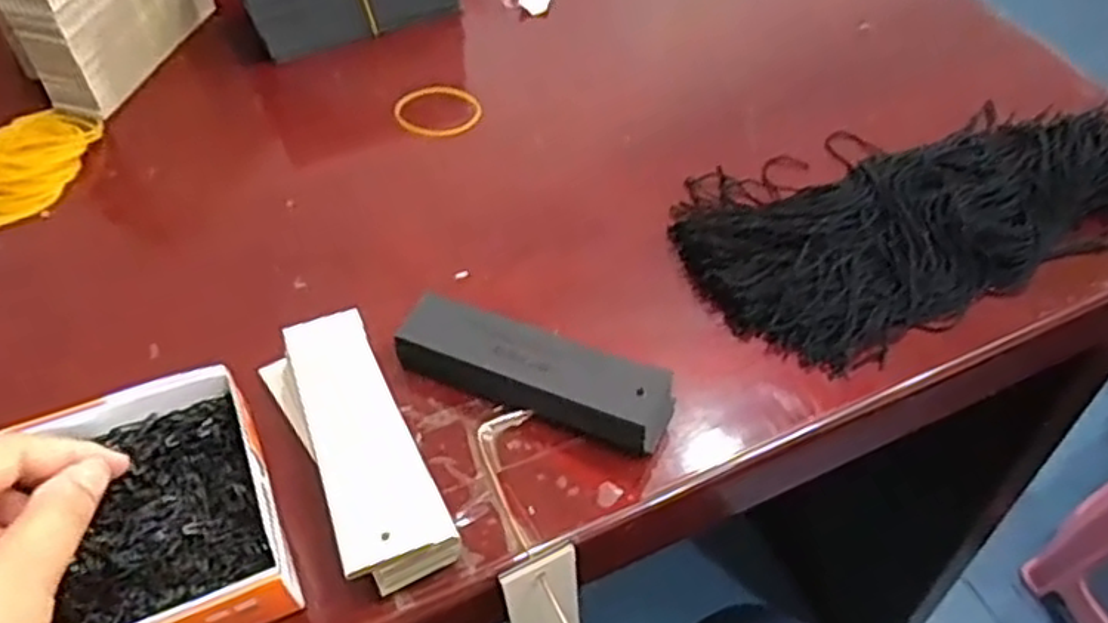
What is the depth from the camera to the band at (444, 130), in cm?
53.2
